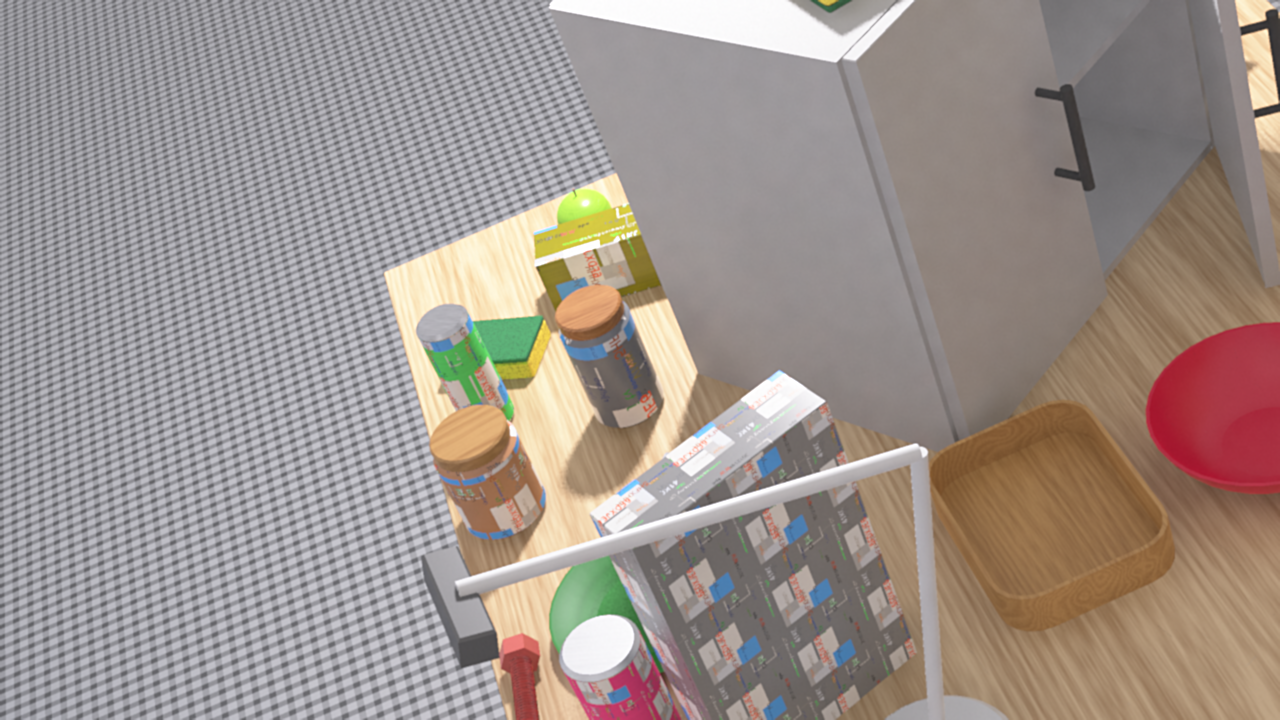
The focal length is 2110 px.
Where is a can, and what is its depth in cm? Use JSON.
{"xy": [461, 359], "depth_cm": 199.0}
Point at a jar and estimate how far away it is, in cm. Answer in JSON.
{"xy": [487, 472], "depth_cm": 188.1}
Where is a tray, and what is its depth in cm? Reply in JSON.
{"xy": [1050, 515], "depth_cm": 174.3}
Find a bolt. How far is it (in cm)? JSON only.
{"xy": [521, 672], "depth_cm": 177.4}
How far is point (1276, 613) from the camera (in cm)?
160.1
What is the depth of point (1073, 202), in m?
1.835
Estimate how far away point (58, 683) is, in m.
3.078
